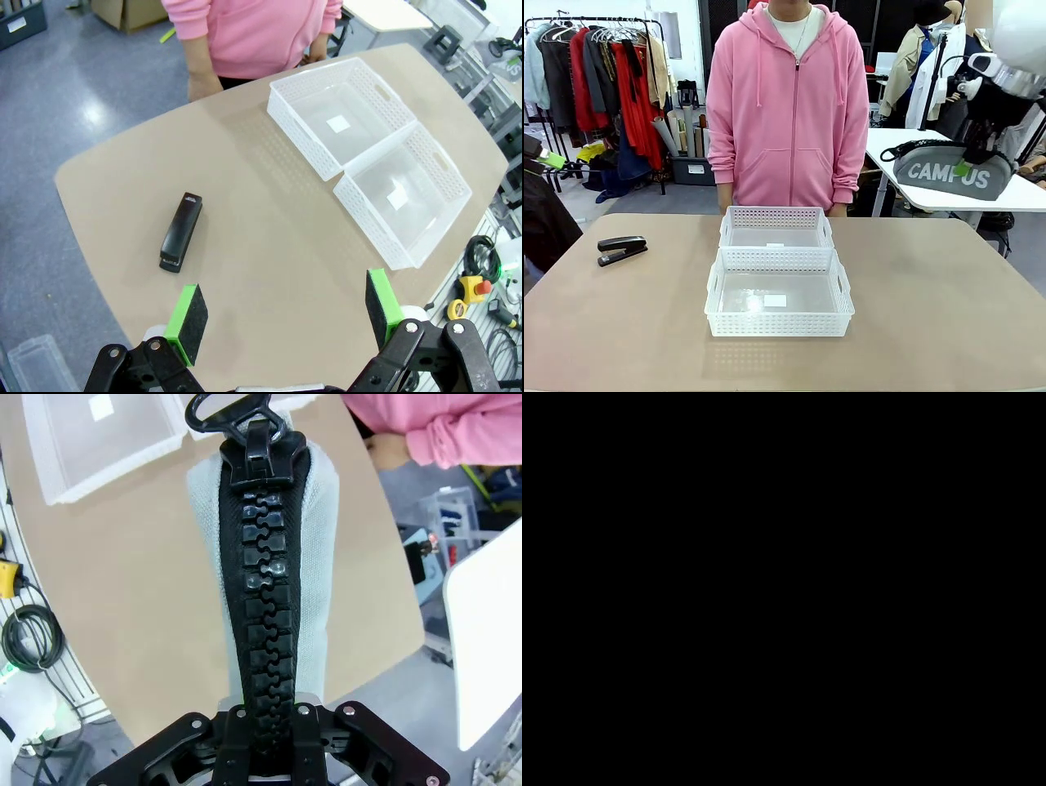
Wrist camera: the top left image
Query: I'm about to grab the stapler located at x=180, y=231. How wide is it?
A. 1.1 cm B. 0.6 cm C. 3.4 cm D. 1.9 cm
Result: C
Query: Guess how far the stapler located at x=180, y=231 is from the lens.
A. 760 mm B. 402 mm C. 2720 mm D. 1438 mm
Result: B
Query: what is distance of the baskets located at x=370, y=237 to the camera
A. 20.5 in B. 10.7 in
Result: A
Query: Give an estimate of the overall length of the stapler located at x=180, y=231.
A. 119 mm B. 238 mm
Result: A
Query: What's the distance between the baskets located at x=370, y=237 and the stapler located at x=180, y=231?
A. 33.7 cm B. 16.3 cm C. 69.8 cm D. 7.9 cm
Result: A
